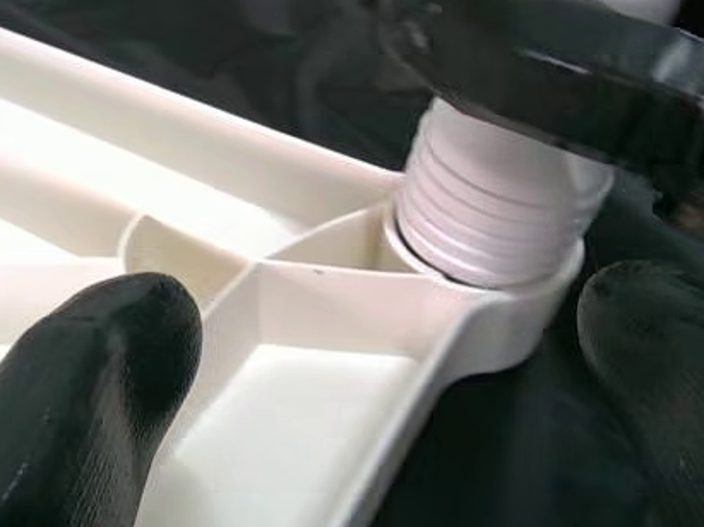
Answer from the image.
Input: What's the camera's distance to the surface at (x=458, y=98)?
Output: ~140 millimeters
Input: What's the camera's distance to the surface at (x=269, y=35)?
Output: ~320 millimeters
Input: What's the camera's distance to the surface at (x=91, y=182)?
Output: ~203 millimeters
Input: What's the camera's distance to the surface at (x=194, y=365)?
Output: ~97 millimeters
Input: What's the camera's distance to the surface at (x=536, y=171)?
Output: ~162 millimeters
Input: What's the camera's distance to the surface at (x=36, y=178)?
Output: ~203 millimeters
